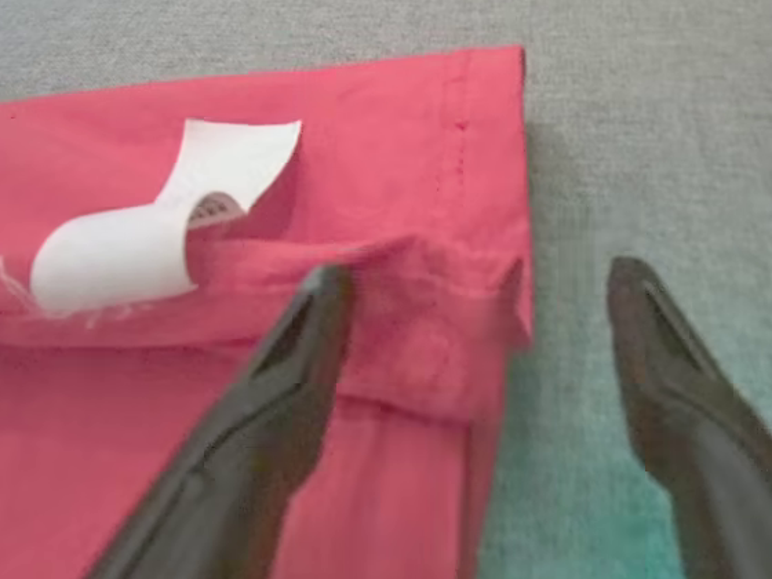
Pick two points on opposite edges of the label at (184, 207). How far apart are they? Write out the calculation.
Real span ≈ 5.9 cm
Opposite edges: (42, 313), (300, 122)
Apparent span = √((300 − 42)² + (313 − 122)²) = 321 px
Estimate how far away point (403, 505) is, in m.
0.101
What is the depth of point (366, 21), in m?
0.197
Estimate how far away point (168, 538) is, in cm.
6.3
